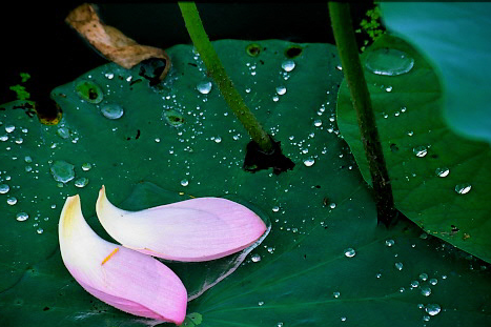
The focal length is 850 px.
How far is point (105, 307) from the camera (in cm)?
46.5
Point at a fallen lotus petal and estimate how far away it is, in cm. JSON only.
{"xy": [182, 228], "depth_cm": 46.3}
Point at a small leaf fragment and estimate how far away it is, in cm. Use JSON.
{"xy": [113, 40], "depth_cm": 59.8}
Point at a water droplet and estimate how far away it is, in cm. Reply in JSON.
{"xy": [389, 62], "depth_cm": 50.3}
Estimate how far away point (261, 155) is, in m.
0.51
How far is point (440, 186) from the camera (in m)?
0.48
